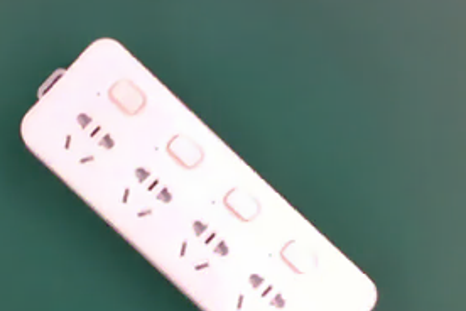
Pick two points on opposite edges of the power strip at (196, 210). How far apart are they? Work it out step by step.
Actual size ~ 7.2 cm
Edges: (150, 259), (242, 162)
Apparent size = sqrt((242 - 150)**2 + (259 - 162)**2) = 134 px
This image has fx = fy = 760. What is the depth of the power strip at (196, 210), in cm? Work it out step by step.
Distance from the camera = focal length * actual size / apparent size = 760 * 7.2 / 134 = 40.8 cm
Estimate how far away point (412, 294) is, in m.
0.446
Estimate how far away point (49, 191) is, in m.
0.432
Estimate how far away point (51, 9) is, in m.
0.431
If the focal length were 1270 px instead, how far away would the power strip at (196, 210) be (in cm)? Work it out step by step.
Distance from the camera = focal length * actual size / apparent size = 1270 * 7.2 / 134 = 68.2 cm
